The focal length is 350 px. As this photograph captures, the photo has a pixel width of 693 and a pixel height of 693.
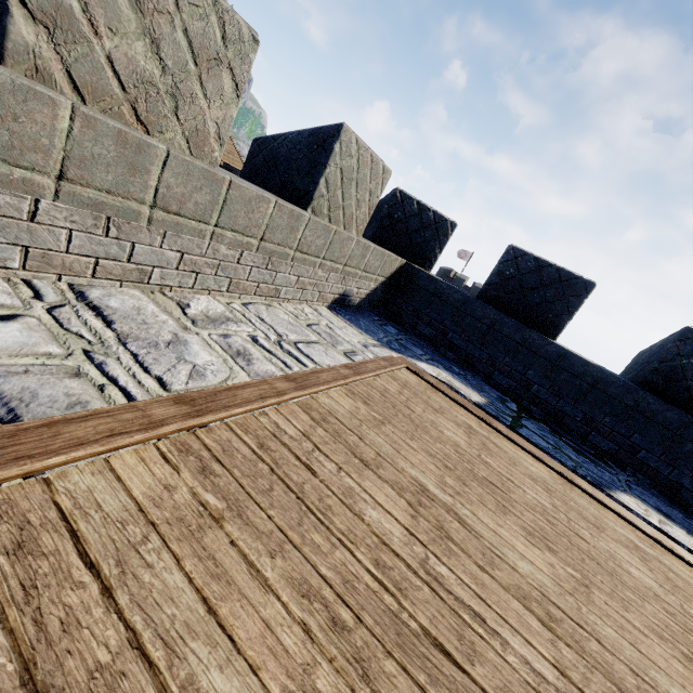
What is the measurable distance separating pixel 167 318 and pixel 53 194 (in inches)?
35.8

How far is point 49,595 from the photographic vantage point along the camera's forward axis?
2.92ft

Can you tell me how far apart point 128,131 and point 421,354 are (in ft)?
13.4

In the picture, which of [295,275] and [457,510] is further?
[295,275]

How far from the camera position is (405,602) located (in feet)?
4.47

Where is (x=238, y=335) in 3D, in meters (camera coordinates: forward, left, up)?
(2.75, 0.86, 0.09)

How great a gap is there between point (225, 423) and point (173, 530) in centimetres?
63

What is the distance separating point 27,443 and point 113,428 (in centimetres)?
26

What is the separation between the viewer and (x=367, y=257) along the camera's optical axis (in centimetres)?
498

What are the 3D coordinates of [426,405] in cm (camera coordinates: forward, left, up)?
(333, -77, -57)

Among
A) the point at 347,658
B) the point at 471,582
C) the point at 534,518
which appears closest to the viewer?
the point at 347,658

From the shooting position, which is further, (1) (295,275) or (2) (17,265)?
(1) (295,275)

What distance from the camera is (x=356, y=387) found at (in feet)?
9.70

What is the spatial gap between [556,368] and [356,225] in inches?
139

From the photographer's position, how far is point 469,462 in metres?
2.70

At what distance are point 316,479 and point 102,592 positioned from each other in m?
0.94

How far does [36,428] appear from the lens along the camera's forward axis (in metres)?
1.23

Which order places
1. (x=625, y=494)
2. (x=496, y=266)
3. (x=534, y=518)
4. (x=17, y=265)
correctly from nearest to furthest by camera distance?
(x=17, y=265) < (x=534, y=518) < (x=625, y=494) < (x=496, y=266)

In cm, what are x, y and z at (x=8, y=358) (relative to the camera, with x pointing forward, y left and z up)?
(148, 145, -5)

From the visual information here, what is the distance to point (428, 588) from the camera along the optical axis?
1465mm

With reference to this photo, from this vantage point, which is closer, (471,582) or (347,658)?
(347,658)

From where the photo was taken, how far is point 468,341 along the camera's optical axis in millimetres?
5613

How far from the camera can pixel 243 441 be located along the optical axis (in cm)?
172
